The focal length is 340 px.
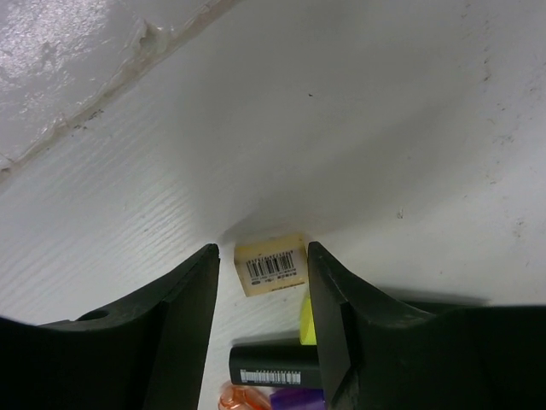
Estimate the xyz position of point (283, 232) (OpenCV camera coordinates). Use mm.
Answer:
(4, 12, 157)

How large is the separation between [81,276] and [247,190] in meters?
0.091

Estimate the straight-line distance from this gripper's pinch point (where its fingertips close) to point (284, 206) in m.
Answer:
0.022

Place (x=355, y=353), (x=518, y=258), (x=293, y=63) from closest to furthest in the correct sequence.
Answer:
(x=355, y=353), (x=293, y=63), (x=518, y=258)

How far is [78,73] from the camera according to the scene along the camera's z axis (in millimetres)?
121

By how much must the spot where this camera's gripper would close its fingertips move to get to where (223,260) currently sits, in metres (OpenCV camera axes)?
(-0.019, 0.006, 0.012)

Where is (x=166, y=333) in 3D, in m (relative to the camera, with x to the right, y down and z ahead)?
(-0.026, 0.030, 0.080)

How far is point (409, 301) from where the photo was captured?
17.9 centimetres

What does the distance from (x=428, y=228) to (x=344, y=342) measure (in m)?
0.107

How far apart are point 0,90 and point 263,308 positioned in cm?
14.5

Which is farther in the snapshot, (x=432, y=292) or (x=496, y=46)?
(x=432, y=292)

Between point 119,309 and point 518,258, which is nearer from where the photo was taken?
point 119,309

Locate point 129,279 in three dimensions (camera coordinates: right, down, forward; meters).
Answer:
(-0.071, 0.035, 0.163)

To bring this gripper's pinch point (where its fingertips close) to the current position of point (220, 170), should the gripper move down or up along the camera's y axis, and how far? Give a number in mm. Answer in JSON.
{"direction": "up", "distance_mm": 35}

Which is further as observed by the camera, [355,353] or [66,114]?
[66,114]

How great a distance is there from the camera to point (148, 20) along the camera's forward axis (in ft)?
0.379

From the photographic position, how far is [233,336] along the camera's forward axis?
18.3cm

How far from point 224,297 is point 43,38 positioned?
5.14 inches

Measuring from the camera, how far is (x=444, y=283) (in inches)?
6.97

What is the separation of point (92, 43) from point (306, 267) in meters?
0.122

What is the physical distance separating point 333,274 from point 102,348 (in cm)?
6.9

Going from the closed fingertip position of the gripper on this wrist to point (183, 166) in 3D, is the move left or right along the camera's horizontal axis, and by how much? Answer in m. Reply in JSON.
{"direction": "left", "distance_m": 0.033}

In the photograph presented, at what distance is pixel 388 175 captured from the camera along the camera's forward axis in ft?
0.487

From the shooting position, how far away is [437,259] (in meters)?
0.170

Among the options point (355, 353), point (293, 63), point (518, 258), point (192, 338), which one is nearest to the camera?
point (355, 353)

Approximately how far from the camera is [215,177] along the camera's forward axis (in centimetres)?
14.3

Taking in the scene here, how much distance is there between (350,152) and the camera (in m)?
0.143
